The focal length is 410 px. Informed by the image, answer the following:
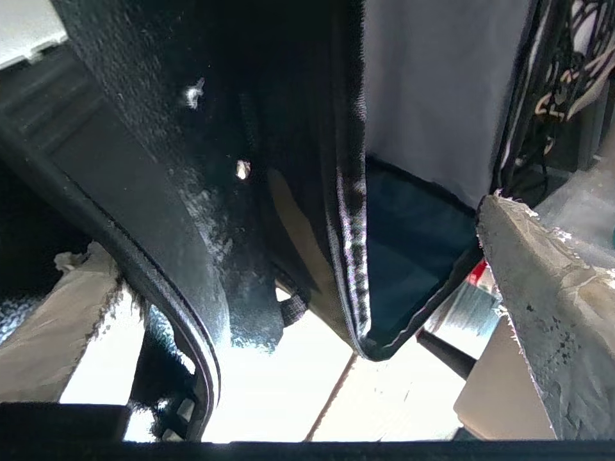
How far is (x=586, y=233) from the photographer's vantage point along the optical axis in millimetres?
577

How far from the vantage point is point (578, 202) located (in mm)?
589

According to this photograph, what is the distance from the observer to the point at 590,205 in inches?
23.09

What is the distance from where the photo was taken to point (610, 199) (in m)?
0.589

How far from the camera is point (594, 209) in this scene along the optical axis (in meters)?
0.585

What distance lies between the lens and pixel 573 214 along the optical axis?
58.5cm
